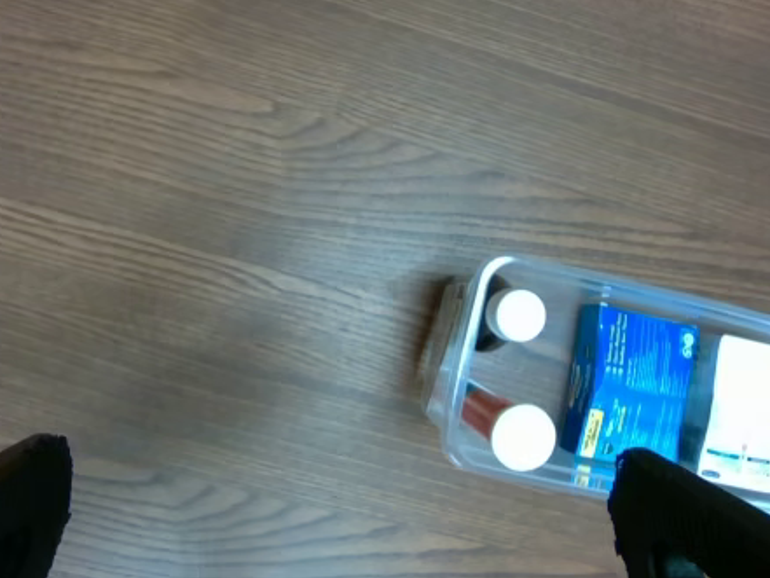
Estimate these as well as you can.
Is the blue box @ (634, 346) still farther away than 60 cm along the line the tool tip is pointing? Return a boolean. False
In this picture, the blue box @ (634, 346) is left of the gripper or right? Tell me briefly. The blue box @ (634, 346)? right.
